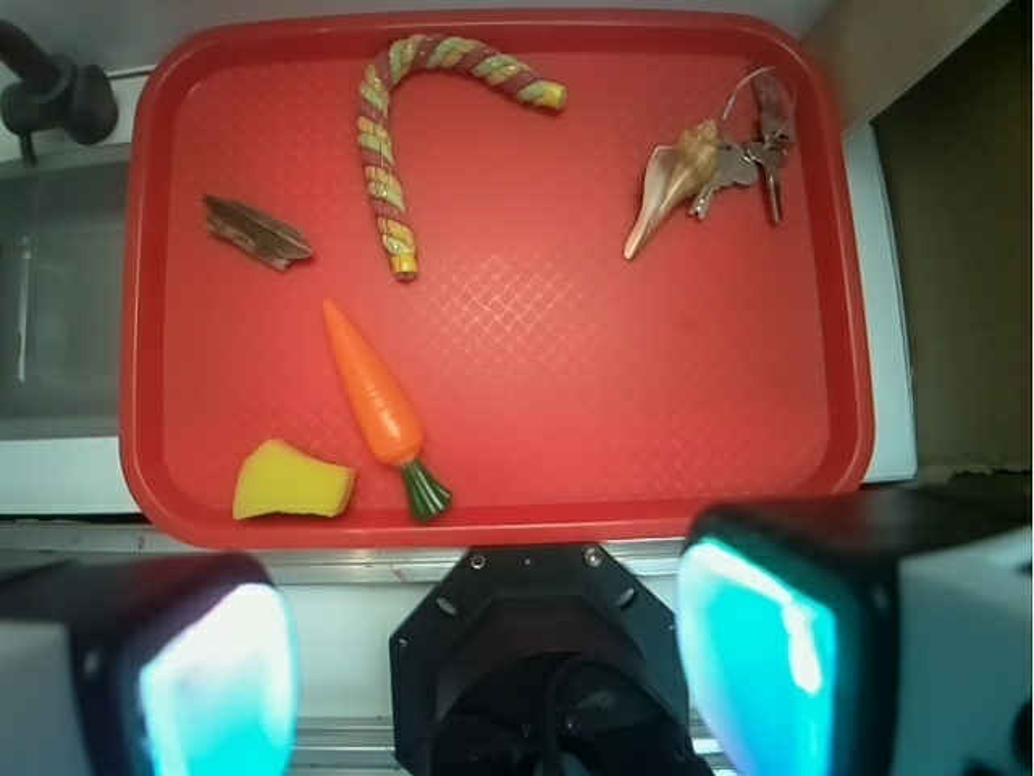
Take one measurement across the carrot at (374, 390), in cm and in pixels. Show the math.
Real size ≈ 12.1 cm
Opposite edges: (338, 307), (430, 517)
Size in the image = √((430 − 338)² + (517 − 307)²) = 229 px
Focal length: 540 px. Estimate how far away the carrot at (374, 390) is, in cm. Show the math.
Depth = focal length × real size / size in the image = 540 × 12.1 / 229 = 28.5 cm
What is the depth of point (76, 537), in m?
0.281
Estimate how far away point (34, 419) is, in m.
0.284
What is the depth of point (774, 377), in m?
0.287
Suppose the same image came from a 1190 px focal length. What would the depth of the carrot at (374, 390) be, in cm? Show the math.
Depth = focal length × real size / size in the image = 1190 × 12.1 / 229 = 62.9 cm
